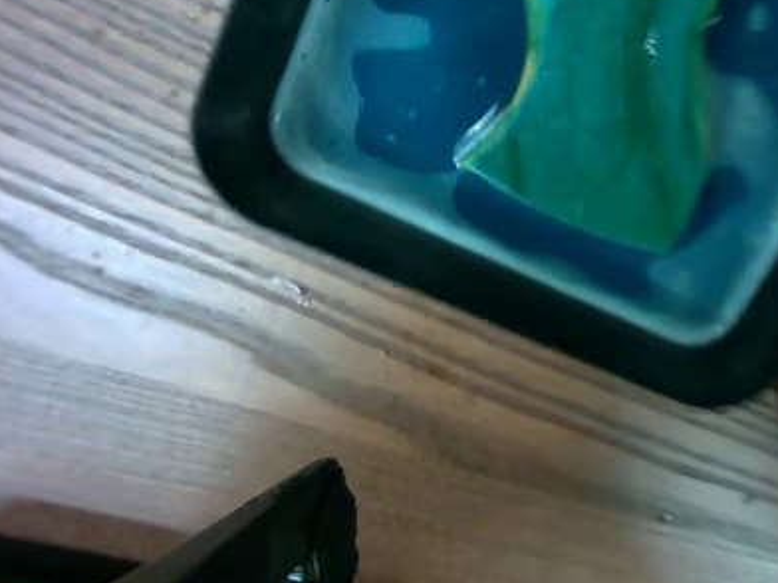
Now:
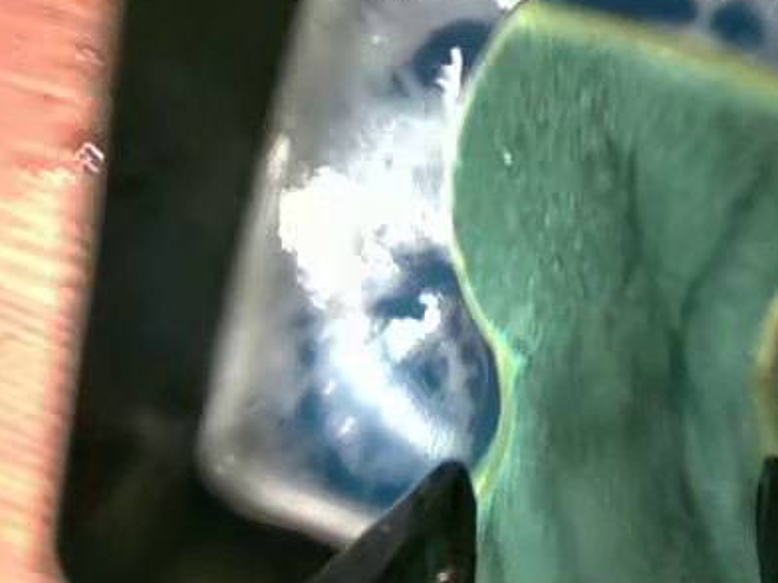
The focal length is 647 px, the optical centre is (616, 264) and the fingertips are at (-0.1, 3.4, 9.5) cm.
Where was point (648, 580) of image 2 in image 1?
[621, 160]
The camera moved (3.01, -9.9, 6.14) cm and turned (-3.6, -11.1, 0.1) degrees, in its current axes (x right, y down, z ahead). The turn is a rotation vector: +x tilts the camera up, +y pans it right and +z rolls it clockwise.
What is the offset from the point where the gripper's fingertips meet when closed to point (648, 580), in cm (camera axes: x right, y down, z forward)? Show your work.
In image 1: (621, 160)
Lens distortion: small
With the camera's turn undone = (621, 160) rotated by (3.6, 11.1, -0.1) degrees = (749, 115)
Parallax in y = 115 − 580 = -465 px
Pixels from centre = 115 − 264 = -149 px
Depth = (focal length × move down − pixels from centre × move ahead) / parallax = (647 × (-9.9) − (-149) × 6.14) / (-465) = (-6405.3 − (-914.86)) / (-465) = -5490.44 / (-465) = 11.8 cm
Right of the camera = (x − centre x) × depth / focal length = (648 − 616) × 11.8 / 647 = 0.6 cm
Down from the camera = (y − centre y) × depth / focal length = (580 − 264) × 11.8 / 647 = 5.8 cm
Offset = (right, down, depth) − fingertips = (0.6, 5.8, 11.8) − (-0.1, 3.4, 9.5) = (0.7, 2.4, 2.3) cm
Would closing now pinch that exact spot? no
